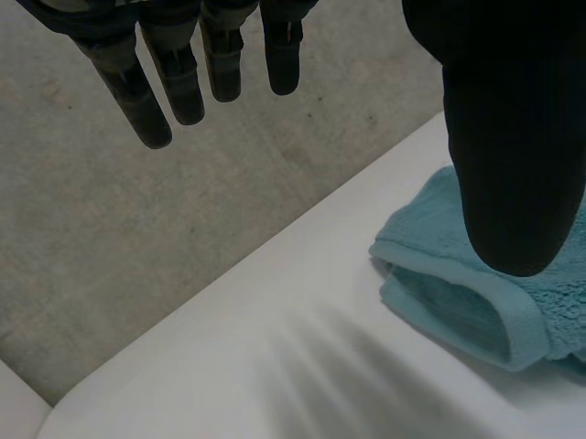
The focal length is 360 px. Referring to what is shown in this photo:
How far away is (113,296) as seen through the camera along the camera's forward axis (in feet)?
2.021

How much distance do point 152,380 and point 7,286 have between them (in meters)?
0.314

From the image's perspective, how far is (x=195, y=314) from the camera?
57.7cm

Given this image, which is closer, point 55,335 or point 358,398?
point 358,398

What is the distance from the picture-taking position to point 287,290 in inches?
18.52

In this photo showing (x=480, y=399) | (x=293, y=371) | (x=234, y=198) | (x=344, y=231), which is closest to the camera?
(x=480, y=399)

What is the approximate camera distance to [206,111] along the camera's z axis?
635 mm

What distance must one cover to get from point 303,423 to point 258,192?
1.525ft

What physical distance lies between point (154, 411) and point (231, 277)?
267mm

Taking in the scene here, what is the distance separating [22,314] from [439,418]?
0.636m

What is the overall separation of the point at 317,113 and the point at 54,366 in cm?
64.5

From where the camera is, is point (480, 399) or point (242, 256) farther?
point (242, 256)

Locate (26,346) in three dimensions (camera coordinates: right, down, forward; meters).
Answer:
(-0.437, 0.202, 0.582)

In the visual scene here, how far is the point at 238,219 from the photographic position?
671mm

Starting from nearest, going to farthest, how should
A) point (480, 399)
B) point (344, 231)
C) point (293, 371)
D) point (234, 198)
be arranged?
point (480, 399), point (293, 371), point (344, 231), point (234, 198)

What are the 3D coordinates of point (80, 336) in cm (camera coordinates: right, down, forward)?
(-36.3, 19.3, 60.5)

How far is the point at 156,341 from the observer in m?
0.566

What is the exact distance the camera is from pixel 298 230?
646mm

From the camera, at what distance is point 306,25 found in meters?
0.676

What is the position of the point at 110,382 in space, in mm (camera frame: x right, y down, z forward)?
(-271, 237, 527)

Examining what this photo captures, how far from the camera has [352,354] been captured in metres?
0.308

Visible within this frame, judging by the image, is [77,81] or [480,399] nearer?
[480,399]

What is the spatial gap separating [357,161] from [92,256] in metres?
0.522
